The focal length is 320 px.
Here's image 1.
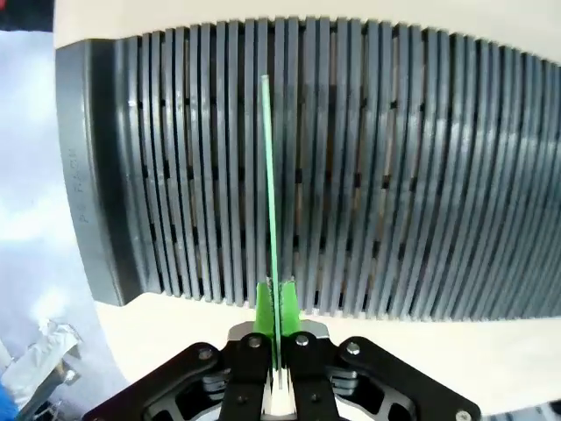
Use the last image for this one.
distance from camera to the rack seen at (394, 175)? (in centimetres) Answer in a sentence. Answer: That's 16.1cm.
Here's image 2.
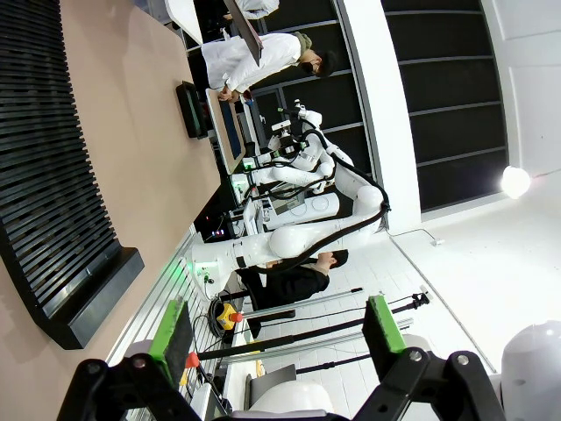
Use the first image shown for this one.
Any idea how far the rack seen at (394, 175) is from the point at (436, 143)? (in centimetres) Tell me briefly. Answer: Looks like 2.9cm.
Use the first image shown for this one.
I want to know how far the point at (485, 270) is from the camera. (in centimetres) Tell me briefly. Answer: Around 17.4cm.
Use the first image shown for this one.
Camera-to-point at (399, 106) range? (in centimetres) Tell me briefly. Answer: Looks like 14.8cm.
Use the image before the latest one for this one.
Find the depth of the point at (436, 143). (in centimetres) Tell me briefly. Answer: Somewhere near 15.1cm.
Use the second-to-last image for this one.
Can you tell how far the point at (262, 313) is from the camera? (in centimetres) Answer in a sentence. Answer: It's about 13.1cm away.
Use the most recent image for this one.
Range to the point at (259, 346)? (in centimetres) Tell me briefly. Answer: Roughly 79.6cm from the viewpoint.
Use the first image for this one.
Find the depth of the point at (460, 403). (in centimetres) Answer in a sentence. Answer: It's about 7.2cm away.
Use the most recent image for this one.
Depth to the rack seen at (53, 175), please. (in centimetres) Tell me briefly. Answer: Roughly 27.5cm from the viewpoint.
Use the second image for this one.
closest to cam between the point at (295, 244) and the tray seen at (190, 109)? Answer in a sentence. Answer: The tray seen at (190, 109) sits closer.
